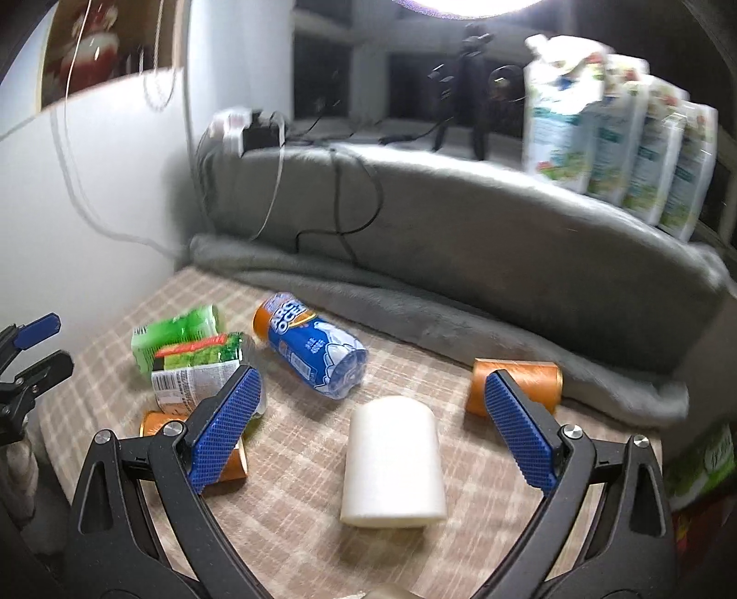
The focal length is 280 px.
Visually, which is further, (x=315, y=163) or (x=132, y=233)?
(x=132, y=233)

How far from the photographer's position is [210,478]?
6.2 centimetres

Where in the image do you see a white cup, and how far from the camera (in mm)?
(394, 460), 157 mm

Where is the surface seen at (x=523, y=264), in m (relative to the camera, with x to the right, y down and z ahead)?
(0.158, -0.028, 0.264)

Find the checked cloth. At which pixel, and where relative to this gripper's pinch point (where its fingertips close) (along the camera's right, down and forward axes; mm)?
(295,497), offset (-64, 136, 56)

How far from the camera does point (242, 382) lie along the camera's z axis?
9.6cm

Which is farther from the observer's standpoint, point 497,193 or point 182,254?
point 182,254

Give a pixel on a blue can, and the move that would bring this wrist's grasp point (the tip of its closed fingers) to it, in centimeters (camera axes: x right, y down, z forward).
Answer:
[313, 352], offset (-5.2, 1.8, 11.5)

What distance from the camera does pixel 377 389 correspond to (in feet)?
0.927

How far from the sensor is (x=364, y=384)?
0.941 ft

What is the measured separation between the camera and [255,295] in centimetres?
39.8

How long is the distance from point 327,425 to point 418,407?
0.329ft

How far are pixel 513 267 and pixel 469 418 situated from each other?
0.528 feet

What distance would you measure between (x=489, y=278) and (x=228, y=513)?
346 mm

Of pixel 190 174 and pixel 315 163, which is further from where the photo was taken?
pixel 190 174

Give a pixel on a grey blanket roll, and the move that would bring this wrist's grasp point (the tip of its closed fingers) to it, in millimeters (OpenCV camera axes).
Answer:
[460, 286], offset (102, -42, 185)

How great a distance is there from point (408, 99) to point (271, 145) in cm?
80.9

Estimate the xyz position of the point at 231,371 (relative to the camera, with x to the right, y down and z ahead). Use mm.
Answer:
(-112, 64, 201)

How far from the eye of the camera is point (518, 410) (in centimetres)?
8.0

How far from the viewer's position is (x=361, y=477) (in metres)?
0.153

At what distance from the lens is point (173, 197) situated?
1.437 ft
